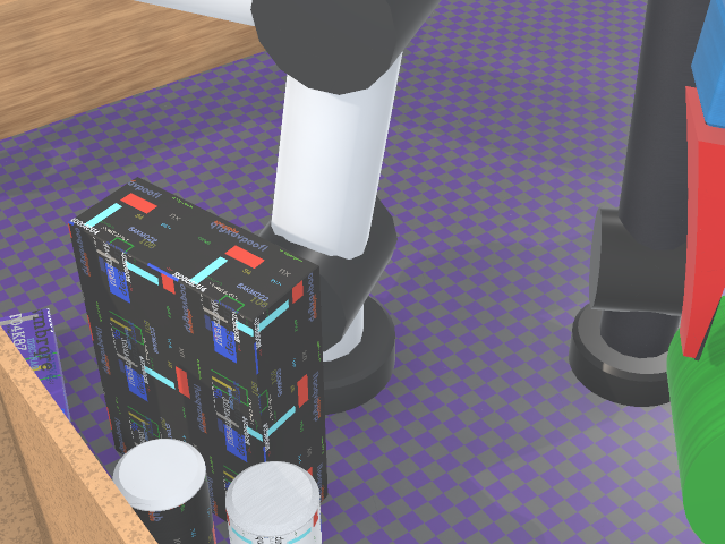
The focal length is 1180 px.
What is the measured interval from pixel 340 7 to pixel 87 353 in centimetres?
40.7

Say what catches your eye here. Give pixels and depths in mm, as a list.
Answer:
- box [203, 334]: 696 mm

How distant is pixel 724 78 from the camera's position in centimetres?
36.1

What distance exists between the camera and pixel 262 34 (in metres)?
0.693

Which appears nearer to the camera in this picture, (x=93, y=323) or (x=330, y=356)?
(x=93, y=323)

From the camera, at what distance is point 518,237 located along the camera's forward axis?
1048mm

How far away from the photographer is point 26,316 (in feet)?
3.017

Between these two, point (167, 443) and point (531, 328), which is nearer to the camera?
point (167, 443)

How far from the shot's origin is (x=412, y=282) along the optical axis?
1.002 metres

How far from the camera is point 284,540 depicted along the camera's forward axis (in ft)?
2.126

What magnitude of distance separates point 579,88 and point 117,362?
649 millimetres

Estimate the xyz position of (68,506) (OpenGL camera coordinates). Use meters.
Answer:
(-0.154, -0.122, -0.617)

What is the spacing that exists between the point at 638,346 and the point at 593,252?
0.253 ft

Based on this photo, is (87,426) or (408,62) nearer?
(87,426)

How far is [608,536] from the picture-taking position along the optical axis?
80.1 cm

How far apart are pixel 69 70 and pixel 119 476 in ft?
2.051

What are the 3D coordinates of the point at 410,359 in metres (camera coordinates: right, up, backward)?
(0.038, -0.069, -0.931)

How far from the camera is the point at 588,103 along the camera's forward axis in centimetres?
121.5
